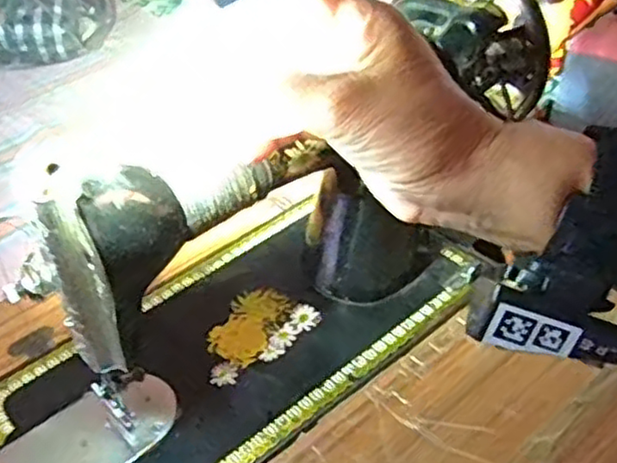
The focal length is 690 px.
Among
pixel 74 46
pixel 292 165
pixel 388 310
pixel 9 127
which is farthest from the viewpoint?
pixel 74 46

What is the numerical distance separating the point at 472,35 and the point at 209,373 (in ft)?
0.930

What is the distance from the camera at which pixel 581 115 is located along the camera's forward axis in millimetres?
960

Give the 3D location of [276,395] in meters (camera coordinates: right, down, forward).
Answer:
(-0.023, 0.110, 0.464)

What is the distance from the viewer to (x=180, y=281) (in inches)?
21.39

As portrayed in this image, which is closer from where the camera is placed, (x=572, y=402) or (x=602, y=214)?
(x=602, y=214)

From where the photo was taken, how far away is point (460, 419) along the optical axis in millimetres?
446

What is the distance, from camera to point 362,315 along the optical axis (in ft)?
1.705

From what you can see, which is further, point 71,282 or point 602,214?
point 71,282

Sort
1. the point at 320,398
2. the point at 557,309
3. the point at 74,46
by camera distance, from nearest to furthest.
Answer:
the point at 557,309 < the point at 320,398 < the point at 74,46

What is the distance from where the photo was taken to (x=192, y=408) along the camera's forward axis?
0.457 meters

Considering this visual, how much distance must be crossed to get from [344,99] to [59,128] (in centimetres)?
78.4

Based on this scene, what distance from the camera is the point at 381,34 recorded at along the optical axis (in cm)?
30.3

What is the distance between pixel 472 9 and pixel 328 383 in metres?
0.262

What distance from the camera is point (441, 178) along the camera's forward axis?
299 mm

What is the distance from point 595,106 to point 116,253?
785 mm

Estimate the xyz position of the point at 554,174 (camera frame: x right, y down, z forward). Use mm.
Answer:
(99, -23, 294)

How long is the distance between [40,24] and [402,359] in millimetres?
887

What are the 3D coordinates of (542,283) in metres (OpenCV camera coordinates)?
(0.103, 0.023, 0.322)

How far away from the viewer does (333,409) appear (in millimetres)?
457

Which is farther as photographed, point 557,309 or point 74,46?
point 74,46

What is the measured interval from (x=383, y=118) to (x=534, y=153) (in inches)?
2.58

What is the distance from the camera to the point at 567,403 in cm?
44.6
